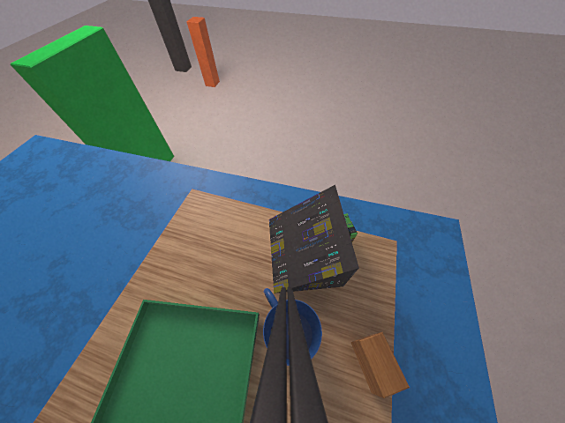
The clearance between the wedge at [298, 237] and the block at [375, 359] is 8.2 centimeters.
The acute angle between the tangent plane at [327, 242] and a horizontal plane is 39°.
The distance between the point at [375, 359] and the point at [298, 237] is 20.8 centimeters.
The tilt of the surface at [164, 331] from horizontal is 0°.
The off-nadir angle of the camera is 33°.
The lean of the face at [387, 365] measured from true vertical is 90°.
